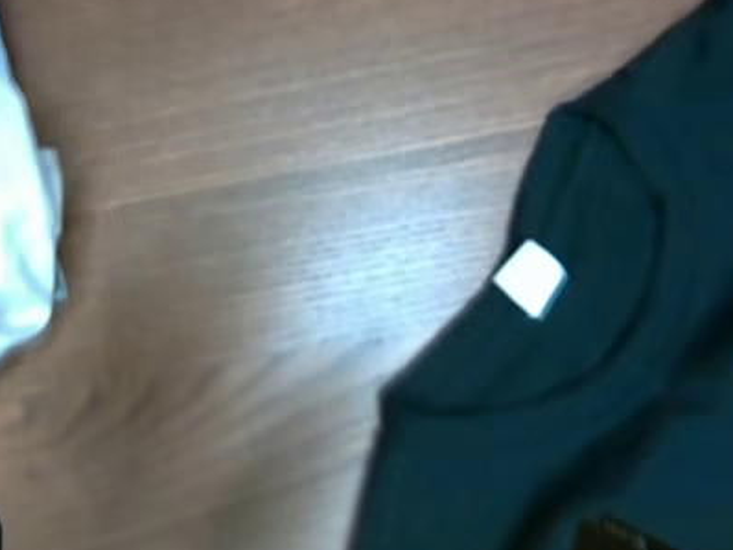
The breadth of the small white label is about 3.1 centimeters.
